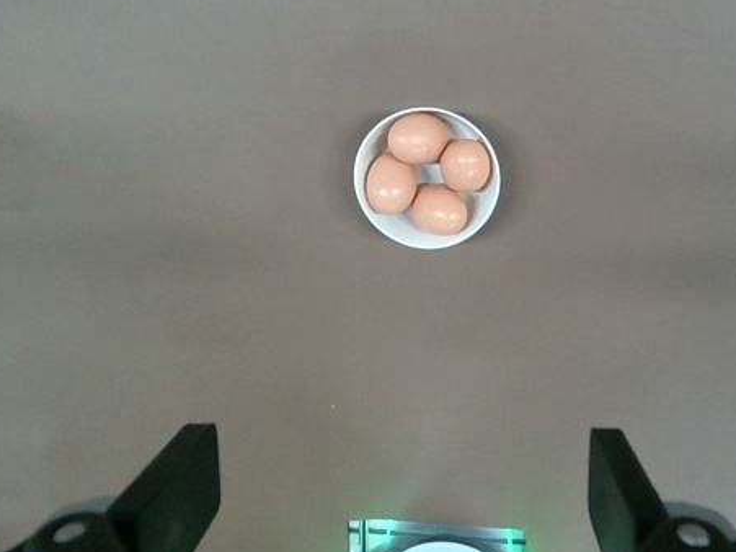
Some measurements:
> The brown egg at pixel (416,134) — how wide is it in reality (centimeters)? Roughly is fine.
That'd be about 5 cm.
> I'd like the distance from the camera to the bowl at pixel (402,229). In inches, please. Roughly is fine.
The depth is 21 in.
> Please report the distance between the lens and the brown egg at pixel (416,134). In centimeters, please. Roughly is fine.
I'd say 50 cm.
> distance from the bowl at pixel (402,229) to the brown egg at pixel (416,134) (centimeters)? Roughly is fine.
Roughly 9 cm.
